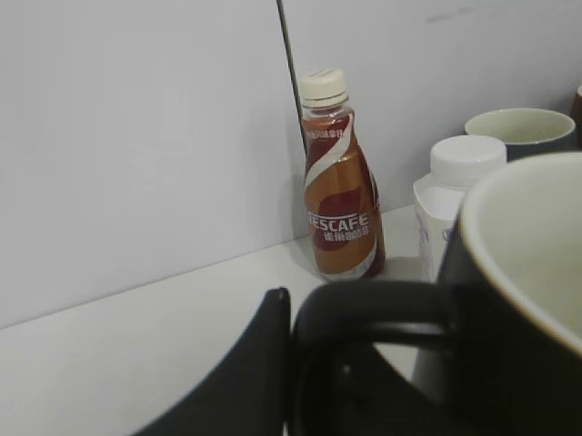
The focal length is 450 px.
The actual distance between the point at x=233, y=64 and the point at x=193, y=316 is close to 198 millimetres.
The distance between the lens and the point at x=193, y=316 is 352 millimetres.
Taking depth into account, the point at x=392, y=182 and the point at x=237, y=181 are 149 millimetres apart.
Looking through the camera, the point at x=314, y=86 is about 295 millimetres away.
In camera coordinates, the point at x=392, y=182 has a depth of 426 millimetres.
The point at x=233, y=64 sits 341 millimetres from the camera.
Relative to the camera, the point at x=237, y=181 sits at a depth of 382 millimetres.
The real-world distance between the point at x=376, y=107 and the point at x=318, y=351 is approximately 331 millimetres.
